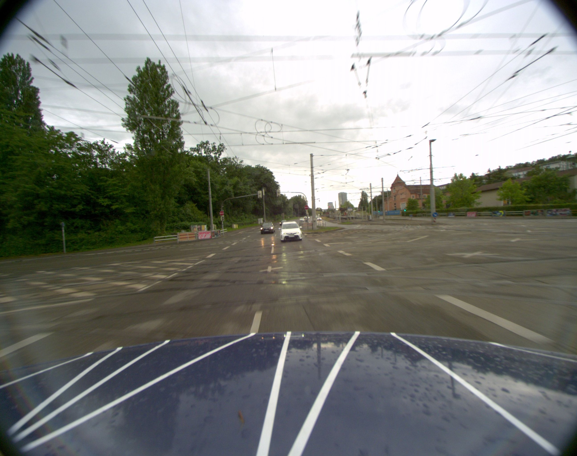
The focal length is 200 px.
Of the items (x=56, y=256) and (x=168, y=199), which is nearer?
(x=56, y=256)

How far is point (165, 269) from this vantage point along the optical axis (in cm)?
858

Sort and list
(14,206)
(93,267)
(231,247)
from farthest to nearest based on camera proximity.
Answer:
1. (14,206)
2. (231,247)
3. (93,267)

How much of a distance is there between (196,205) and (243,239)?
26155 mm

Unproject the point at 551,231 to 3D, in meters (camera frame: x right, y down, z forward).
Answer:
(10.24, 0.03, 7.93)

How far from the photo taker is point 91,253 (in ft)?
56.8

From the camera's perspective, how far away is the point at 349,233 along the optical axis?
1085 cm

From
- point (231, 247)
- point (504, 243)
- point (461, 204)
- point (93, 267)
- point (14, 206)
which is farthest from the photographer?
point (461, 204)

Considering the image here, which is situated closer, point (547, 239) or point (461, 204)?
point (547, 239)

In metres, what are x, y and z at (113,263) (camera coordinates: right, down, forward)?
(-9.84, 1.83, 11.34)

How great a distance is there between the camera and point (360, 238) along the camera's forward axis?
27.9 ft

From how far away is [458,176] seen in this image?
158 feet

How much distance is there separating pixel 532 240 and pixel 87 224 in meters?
32.4

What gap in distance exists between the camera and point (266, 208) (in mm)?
75473

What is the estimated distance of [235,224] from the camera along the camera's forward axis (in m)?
43.4

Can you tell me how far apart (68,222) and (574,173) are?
8198cm

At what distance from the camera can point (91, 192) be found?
71.9ft

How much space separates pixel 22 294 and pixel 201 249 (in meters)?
9.39

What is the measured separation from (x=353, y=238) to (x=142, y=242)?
24.2 m

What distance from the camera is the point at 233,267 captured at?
8187 millimetres

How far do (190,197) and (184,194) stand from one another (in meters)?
1.06

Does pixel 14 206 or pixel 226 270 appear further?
pixel 14 206

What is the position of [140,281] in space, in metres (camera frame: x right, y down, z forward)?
(-4.95, 1.70, 6.71)
